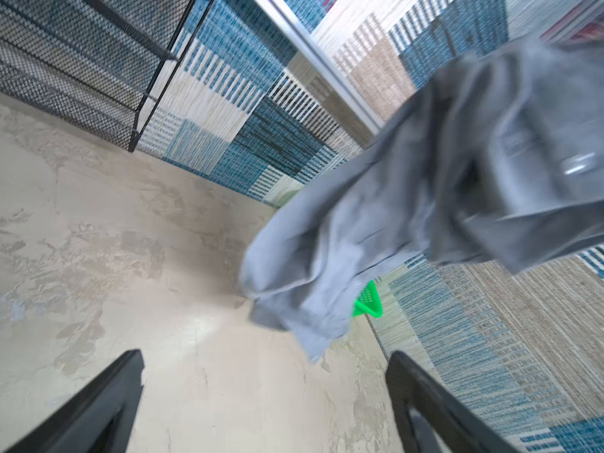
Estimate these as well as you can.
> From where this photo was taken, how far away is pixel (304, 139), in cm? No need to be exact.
~73 cm
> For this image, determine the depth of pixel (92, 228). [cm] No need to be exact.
~35 cm
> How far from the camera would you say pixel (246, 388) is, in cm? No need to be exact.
~40 cm
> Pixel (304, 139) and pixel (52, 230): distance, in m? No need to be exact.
~0.60 m
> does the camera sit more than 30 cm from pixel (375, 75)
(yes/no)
yes
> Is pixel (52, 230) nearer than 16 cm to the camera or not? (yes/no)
no
